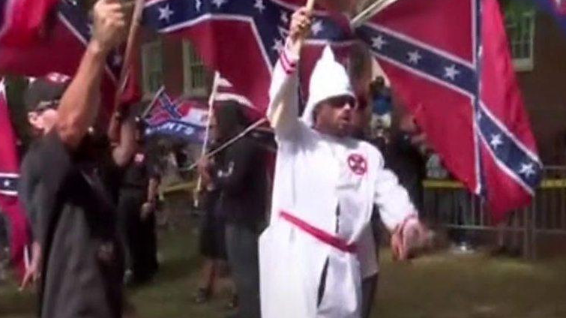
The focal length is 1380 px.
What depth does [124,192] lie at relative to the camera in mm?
13079

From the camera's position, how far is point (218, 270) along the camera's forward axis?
42.2 ft

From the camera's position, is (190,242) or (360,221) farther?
(190,242)

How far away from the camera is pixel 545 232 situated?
47.5 feet

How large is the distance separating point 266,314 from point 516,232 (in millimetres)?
8643

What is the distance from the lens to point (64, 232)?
16.3 ft

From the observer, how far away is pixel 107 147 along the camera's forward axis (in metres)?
5.21

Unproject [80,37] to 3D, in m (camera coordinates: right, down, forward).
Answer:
(-1.11, -0.67, 7.58)

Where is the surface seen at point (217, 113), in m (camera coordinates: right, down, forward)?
(-0.50, -0.34, 10.46)

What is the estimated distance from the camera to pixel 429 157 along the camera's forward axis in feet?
49.4

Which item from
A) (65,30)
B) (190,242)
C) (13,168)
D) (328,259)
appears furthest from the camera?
(190,242)

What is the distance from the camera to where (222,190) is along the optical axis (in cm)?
1048

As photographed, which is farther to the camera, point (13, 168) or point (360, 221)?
point (13, 168)

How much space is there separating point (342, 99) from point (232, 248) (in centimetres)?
413

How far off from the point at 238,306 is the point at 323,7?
318 centimetres

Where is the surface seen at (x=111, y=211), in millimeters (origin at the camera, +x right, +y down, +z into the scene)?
(-630, 191, 5086)

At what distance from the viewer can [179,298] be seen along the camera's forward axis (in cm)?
1264

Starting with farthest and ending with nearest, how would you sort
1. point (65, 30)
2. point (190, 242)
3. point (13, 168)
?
point (190, 242) > point (13, 168) > point (65, 30)

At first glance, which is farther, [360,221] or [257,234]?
[257,234]

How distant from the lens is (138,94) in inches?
320

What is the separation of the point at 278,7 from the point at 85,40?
1080mm

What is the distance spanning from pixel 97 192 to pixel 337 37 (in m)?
3.12

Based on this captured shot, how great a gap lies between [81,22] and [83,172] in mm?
2925
